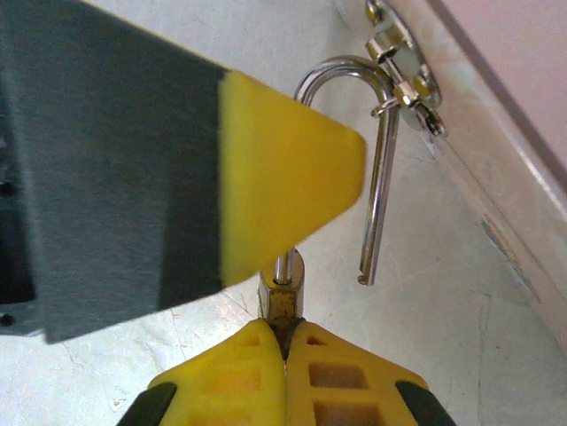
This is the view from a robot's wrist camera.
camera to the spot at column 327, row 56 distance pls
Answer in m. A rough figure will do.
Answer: Approximately 0.14 m.
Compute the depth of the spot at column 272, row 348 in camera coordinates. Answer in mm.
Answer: It's roughly 76 mm from the lens.
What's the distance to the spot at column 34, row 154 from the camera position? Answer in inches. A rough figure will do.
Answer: Roughly 2 in from the viewpoint.
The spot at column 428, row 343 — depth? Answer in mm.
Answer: I'd estimate 122 mm.
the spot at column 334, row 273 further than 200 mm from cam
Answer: no
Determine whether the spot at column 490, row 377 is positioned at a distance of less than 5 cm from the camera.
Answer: no
